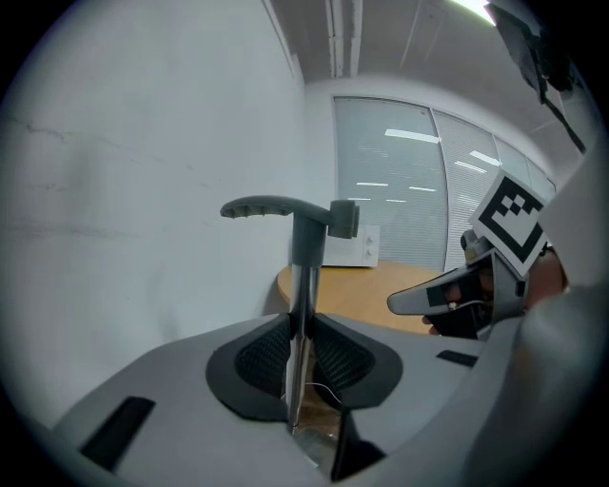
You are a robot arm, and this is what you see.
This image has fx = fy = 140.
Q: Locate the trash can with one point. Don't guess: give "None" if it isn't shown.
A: None
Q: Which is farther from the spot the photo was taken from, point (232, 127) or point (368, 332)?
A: point (232, 127)
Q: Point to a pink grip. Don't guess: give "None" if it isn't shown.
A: None
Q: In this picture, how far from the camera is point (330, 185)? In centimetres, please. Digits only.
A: 113.6
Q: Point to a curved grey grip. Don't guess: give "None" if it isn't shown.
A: (271, 206)
